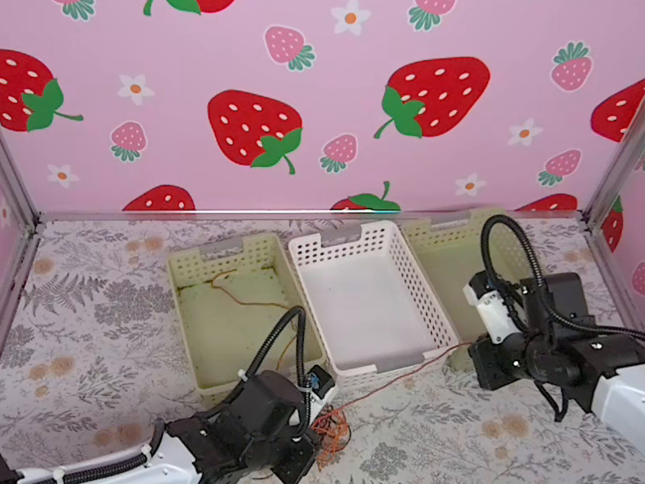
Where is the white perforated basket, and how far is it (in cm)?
(366, 308), 106.6 cm
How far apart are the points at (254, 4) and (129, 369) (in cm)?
62.9
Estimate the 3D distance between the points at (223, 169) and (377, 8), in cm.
41.4
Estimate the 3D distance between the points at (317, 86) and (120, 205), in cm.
48.7
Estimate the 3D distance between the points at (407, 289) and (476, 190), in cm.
30.0
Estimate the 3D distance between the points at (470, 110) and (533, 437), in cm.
58.0
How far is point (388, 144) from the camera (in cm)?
114.6
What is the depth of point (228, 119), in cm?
110.9
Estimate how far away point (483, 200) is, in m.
1.25
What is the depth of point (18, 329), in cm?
106.3
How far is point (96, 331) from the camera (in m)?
1.06
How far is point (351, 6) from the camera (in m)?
0.94
